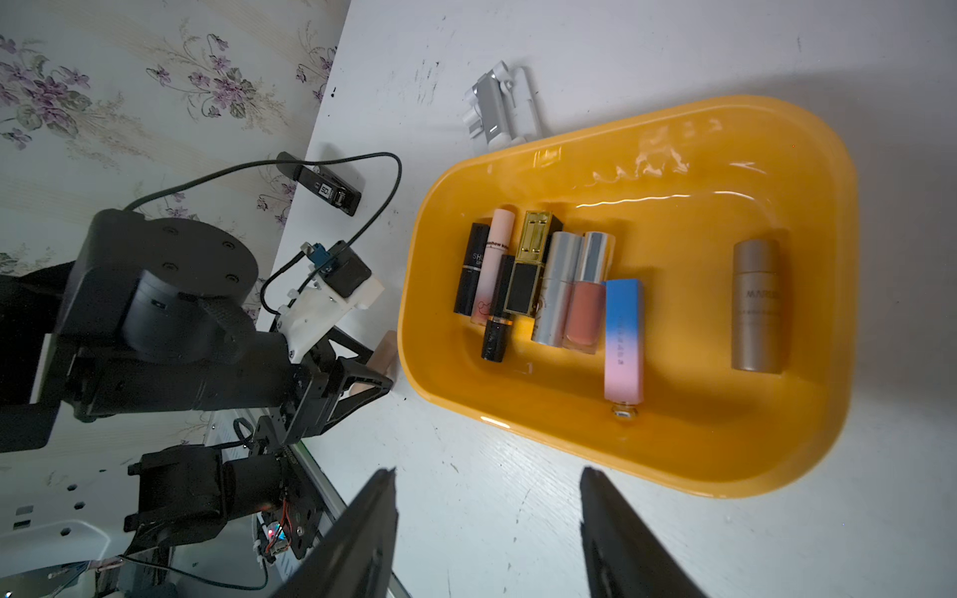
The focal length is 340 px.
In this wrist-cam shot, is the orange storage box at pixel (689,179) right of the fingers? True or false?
True.
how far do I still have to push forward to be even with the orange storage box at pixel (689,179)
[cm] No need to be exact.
15 centimeters.
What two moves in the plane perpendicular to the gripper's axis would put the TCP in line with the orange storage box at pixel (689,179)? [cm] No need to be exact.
12 centimeters to the right / 6 centimeters up.
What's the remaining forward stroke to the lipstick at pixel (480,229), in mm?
217 millimeters.
